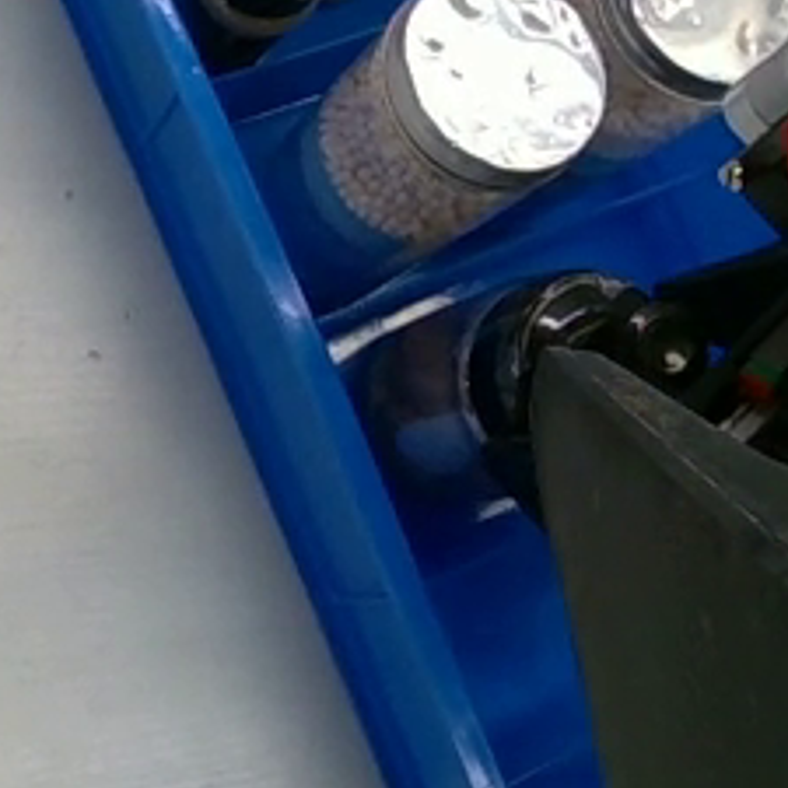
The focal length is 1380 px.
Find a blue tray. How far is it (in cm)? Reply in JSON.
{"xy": [411, 590], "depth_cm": 37.7}
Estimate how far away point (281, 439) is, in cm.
44.7
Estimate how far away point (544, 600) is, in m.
0.47
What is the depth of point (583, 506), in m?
0.13
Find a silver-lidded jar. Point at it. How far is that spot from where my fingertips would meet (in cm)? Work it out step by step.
Where the fingertips would meet: at (152, 375), depth ≈ 14.9 cm
Silver-lidded jar: at (474, 99), depth ≈ 34.2 cm
Forward = object depth - fingertip depth = 34.2 - 14.9 = 19.3 cm
Right of the fingertips ≈ 7.3 cm
Down from the fingertips ≈ -4.7 cm
Total distance = √(forward² + right² + down²) = √(19.3² + 7.3² + (-4.7)²) = 21.2 cm
